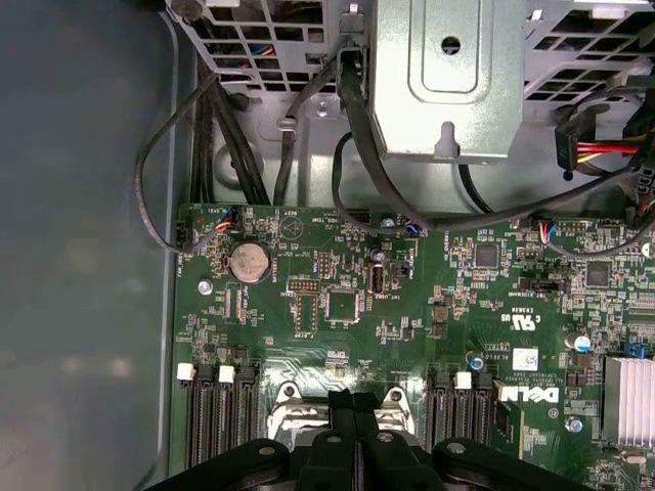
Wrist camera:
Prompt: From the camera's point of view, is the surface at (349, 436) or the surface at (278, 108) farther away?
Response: the surface at (278, 108)

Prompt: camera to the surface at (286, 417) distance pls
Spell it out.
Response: two hundred six millimetres

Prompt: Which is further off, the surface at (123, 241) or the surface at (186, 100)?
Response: the surface at (186, 100)

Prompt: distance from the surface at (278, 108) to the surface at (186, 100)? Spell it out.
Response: fifty-five millimetres

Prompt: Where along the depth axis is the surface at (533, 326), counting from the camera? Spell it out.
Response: two hundred nine millimetres

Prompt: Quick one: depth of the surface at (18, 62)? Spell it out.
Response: one hundred seven millimetres

